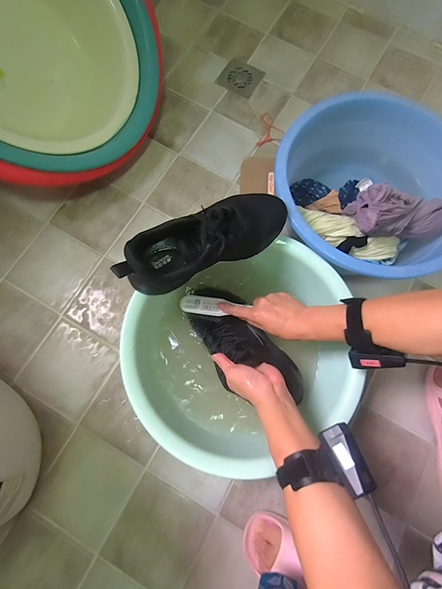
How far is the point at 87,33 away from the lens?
0.621m

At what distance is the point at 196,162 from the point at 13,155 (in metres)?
0.368

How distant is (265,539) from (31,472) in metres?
0.419

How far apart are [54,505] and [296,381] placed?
491mm

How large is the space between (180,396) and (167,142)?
1.918 feet

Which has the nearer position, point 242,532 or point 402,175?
point 242,532

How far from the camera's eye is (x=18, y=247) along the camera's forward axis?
640 millimetres

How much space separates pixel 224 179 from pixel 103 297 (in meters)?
0.385

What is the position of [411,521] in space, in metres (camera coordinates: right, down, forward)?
(0.344, 0.408, 0.532)

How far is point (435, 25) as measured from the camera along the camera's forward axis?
2.795 ft

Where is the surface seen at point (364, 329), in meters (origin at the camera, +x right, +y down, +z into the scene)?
(0.183, 0.044, 0.378)

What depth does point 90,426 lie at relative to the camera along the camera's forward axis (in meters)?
0.565

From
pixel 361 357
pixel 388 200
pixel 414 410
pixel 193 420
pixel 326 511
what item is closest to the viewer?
pixel 326 511

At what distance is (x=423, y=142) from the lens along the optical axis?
0.571m

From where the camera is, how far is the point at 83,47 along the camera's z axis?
0.633 m

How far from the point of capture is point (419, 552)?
51.4 centimetres

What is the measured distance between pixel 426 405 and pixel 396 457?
0.117m

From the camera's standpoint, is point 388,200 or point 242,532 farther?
point 242,532

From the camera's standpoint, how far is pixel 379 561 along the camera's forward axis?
0.279 metres

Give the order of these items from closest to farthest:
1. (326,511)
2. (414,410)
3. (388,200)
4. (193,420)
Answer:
1. (326,511)
2. (388,200)
3. (193,420)
4. (414,410)

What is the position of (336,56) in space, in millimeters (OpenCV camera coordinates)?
(310, -641, 795)

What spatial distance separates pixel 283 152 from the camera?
0.534 metres

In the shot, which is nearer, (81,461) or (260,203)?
(260,203)
